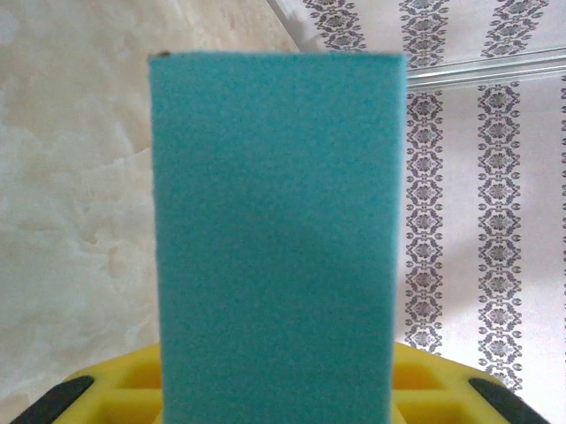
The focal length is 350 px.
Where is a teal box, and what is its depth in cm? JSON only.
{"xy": [278, 146], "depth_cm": 5.0}
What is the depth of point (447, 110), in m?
0.711
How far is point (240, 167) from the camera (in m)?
0.050
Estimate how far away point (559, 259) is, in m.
0.614
